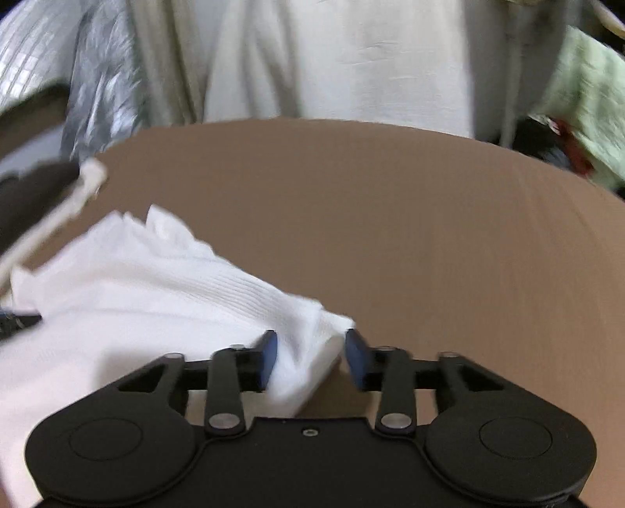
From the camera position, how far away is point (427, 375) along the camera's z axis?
88 mm

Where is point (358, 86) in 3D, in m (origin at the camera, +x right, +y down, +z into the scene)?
(0.125, -0.475, 0.650)

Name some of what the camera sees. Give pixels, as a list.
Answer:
- shirt (164,289)

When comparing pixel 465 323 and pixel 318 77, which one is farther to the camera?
pixel 318 77

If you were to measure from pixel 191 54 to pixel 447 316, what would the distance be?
1.433 m

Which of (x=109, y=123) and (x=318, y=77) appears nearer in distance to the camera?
(x=318, y=77)

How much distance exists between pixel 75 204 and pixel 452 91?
0.911m

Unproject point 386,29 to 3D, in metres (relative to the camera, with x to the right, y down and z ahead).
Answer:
(0.204, -0.647, 0.574)

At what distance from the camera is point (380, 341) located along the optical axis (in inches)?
7.11

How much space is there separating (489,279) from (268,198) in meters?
0.231

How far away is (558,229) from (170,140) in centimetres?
71.5

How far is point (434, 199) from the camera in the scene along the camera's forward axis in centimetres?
29.4

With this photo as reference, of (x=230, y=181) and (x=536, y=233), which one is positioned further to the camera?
(x=230, y=181)

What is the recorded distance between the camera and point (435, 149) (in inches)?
15.39

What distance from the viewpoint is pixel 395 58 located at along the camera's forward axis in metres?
0.613

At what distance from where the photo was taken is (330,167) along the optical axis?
0.356 meters

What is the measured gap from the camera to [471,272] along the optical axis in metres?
0.214

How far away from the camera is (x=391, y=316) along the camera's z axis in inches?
7.66
